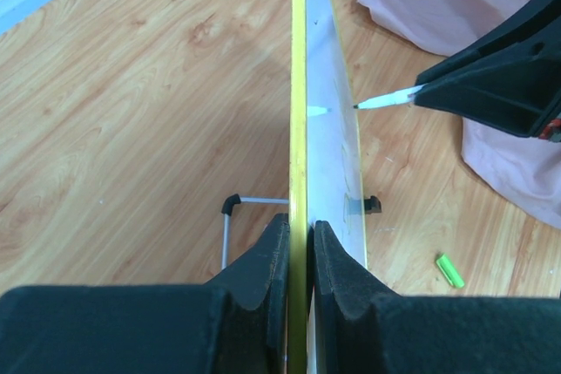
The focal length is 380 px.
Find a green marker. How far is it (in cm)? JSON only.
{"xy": [444, 262], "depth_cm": 42.8}
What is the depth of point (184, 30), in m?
0.458
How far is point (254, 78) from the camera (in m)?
0.459
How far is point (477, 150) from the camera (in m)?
0.487
